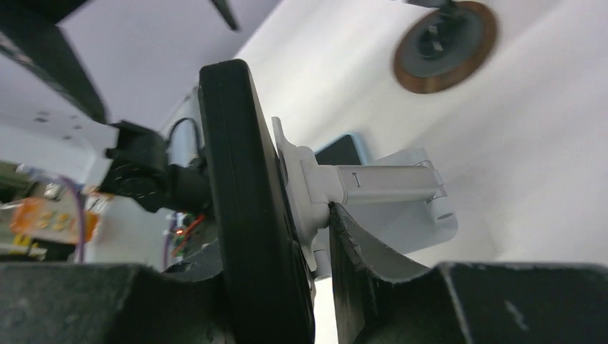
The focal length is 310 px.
Question: Out of point (162,102) and point (226,121), which one is the farther away?
Answer: point (162,102)

Question: Would you say point (277,94) or point (500,149) is farther from the camera?
Answer: point (277,94)

Question: How far into the scene is point (597,196), counting from the camera? Roughly is fine.
Answer: 0.18 meters

Question: Measure point (229,77) to point (490,211), straight line. Roughly is fine.
Answer: 0.20 meters

Question: Point (277,94) to point (500,149), how far? Roughly is fine.
Answer: 0.30 meters

